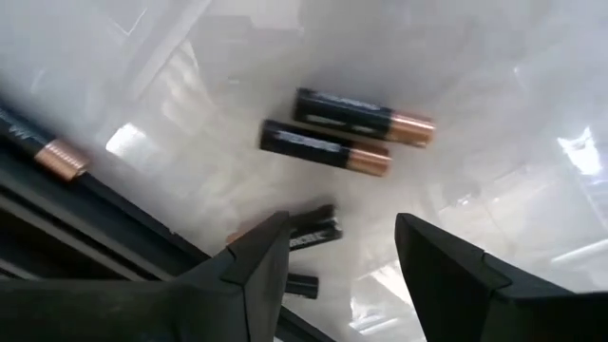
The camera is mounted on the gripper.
- range to point (x=377, y=327): 18 cm.
- point (x=151, y=13) depth (from camera): 9 cm.
- farther from viewpoint point (x=430, y=248) vs point (x=368, y=270): Point (x=368, y=270).
- point (x=469, y=276) depth from viewpoint: 6 cm.
- estimated depth of point (x=356, y=299): 16 cm.
- depth at point (x=337, y=36): 9 cm.
